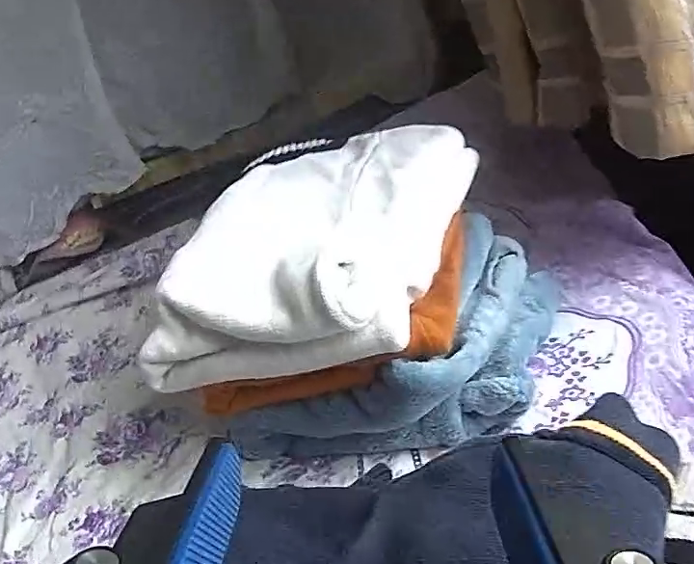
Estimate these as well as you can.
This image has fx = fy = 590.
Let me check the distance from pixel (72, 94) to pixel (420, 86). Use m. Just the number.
0.475

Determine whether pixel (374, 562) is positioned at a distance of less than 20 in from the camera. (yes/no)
Yes.

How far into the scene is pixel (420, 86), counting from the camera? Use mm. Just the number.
802

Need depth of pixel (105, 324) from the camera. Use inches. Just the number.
24.1

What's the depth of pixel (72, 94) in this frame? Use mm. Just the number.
701

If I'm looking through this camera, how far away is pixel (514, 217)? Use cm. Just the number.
51.3

